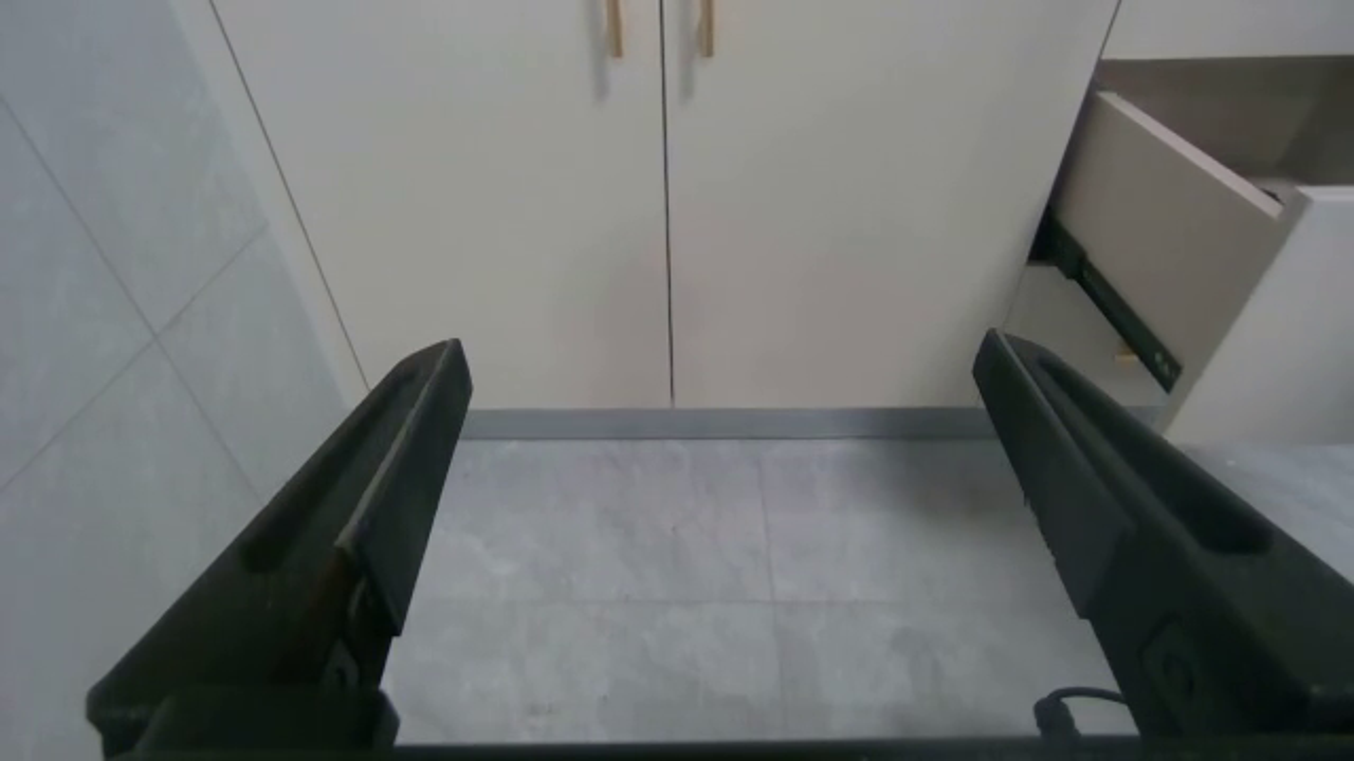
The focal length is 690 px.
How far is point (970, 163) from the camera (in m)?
0.719
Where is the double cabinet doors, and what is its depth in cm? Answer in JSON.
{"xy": [678, 191], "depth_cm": 74.0}
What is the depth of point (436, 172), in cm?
72.2
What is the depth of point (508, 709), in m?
0.739
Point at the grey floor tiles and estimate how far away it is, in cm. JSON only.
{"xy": [699, 550], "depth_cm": 90.4}
